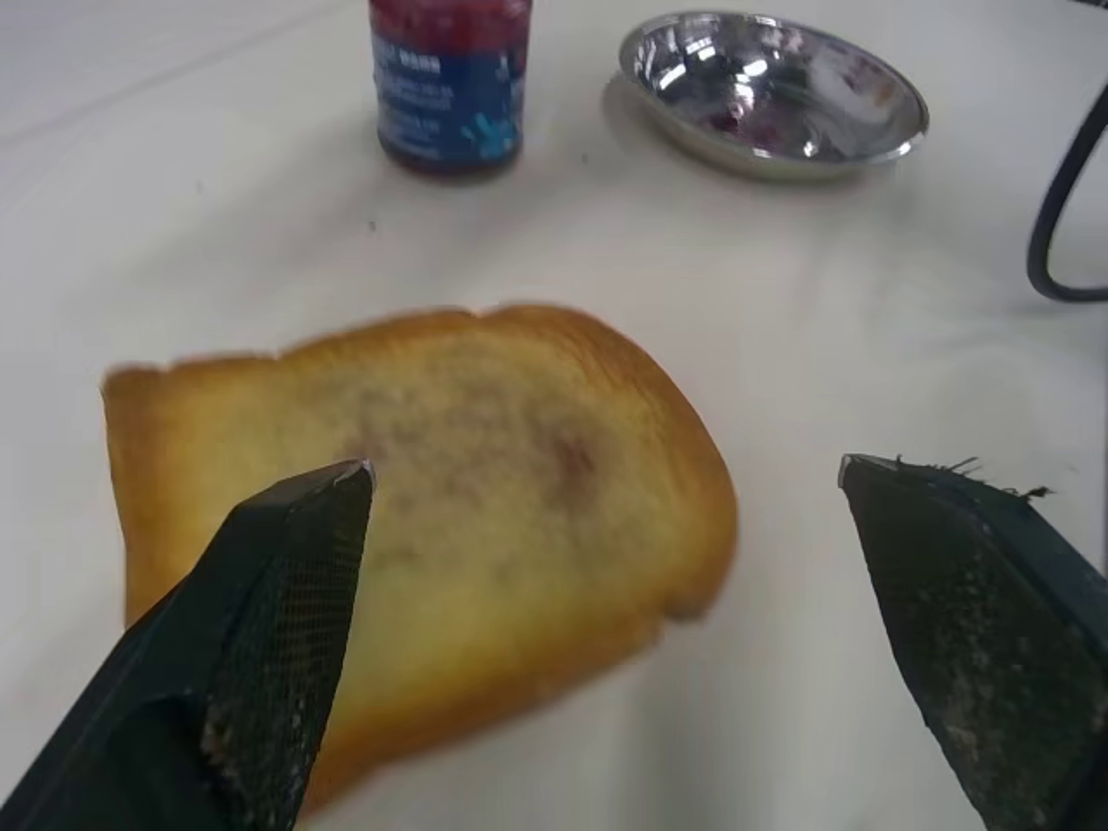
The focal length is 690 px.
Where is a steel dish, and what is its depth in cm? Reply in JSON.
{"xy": [776, 89], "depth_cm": 33.8}
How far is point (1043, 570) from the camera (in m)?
0.064
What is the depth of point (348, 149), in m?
0.274
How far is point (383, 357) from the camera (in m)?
0.181
